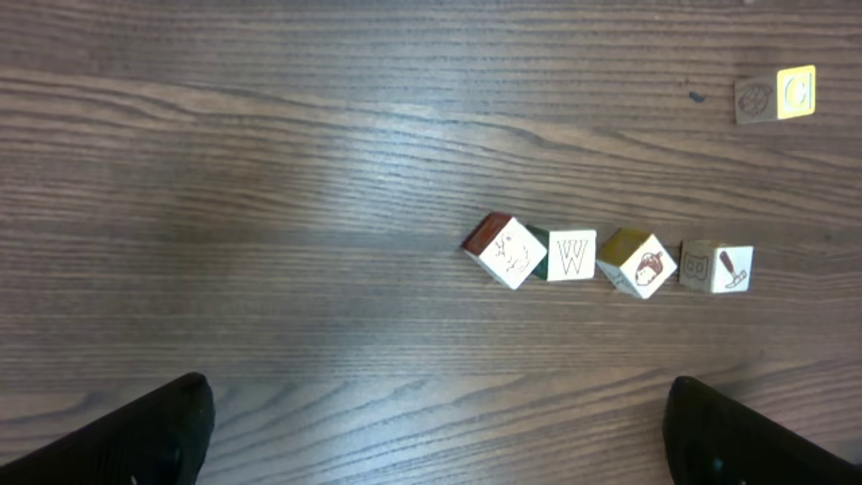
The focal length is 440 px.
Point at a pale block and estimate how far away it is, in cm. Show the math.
Position in the image: (717, 262)
Endpoints: (712, 293), (718, 242)
Apparent size = √((718 − 712)² + (293 − 242)²) = 51 px
Physical size ≈ 3.3 cm
Depth = focal length × physical size / apparent size = 440 × 3.3 / 51 = 28.5 cm
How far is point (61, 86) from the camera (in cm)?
20.6
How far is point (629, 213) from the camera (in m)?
0.291
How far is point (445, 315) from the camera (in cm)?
27.1
